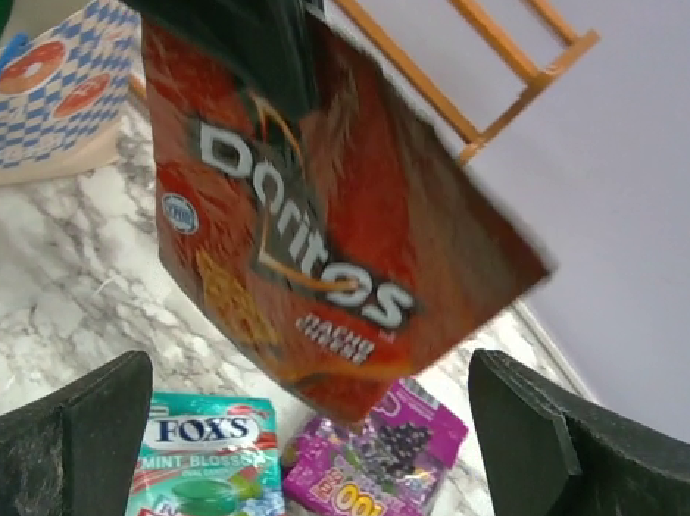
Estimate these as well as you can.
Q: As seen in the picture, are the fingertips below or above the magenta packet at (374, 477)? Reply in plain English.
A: The fingertips appear above the magenta packet at (374, 477) in the picture.
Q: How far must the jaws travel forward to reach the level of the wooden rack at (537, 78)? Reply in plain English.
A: The forward distance from the fingertips along the gripper's pointing direction to the wooden rack at (537, 78) is 30.0 cm.
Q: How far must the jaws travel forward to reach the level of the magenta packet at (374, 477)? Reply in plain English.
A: The forward distance from the fingertips along the gripper's pointing direction to the magenta packet at (374, 477) is 11.0 cm.
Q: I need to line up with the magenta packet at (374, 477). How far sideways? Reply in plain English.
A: Laterally, the magenta packet at (374, 477) lies away from the gripper tips by 4.1 cm to the right.
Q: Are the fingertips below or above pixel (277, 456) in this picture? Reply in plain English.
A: The fingertips appear above pixel (277, 456) in the picture.
